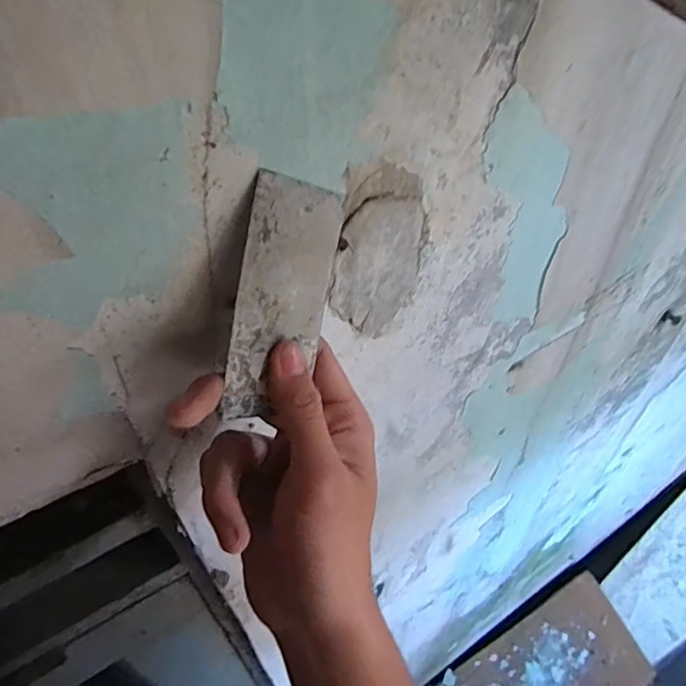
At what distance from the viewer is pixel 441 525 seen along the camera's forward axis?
67.0 cm

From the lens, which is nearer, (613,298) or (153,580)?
(153,580)

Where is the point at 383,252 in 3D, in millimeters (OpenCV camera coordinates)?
(21, -47, 279)

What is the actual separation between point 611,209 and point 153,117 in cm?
34.5

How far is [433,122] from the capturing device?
0.246m

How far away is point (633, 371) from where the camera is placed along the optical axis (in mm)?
732

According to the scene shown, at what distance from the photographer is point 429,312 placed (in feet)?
1.133

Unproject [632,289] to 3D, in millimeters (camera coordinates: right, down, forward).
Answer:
(286, -53, 525)

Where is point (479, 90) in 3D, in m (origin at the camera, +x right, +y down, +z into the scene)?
(0.064, -0.118, 0.249)

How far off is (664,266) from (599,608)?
1.774 metres

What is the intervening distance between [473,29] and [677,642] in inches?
94.46

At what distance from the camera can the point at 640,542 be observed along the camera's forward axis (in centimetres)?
205.5

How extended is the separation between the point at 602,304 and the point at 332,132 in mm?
386

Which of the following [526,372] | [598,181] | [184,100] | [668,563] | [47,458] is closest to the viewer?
[184,100]

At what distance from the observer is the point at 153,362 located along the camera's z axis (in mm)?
241

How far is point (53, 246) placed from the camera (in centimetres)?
18.3

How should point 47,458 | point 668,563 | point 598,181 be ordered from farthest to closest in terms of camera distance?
point 668,563 > point 598,181 > point 47,458

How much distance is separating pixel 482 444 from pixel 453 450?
0.175 feet

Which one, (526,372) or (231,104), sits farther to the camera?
(526,372)

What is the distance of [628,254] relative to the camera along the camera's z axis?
18.43 inches

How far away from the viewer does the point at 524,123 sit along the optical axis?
0.924ft

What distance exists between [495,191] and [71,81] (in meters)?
0.224

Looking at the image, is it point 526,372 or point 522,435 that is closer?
point 526,372
